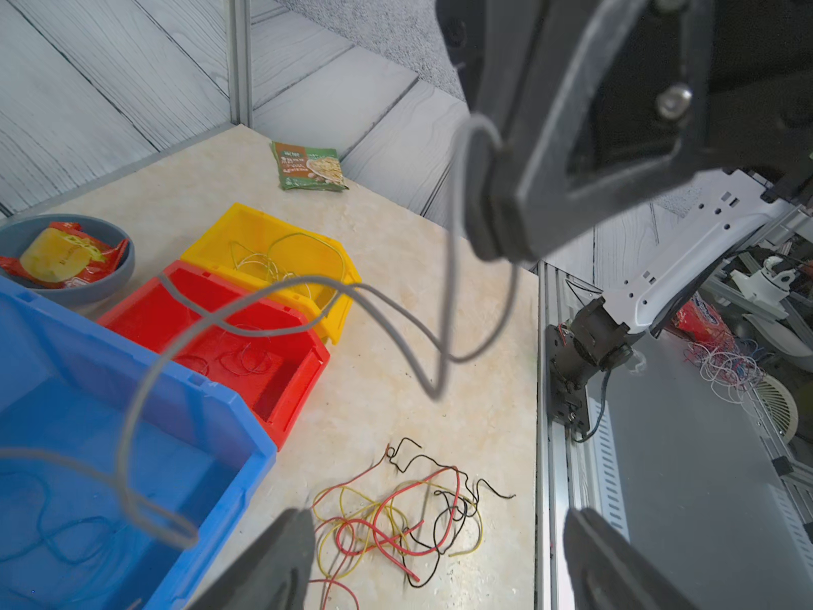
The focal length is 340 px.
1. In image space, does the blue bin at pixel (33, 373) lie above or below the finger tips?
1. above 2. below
1. above
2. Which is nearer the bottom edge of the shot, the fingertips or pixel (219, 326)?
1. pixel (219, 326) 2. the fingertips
2. the fingertips
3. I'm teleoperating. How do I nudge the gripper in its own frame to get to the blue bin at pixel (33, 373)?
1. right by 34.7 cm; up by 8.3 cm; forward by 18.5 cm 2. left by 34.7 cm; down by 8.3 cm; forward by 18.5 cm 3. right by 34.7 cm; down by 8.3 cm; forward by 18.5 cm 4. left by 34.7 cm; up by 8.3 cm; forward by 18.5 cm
2. left by 34.7 cm; down by 8.3 cm; forward by 18.5 cm
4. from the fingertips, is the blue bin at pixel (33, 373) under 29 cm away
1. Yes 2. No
2. No
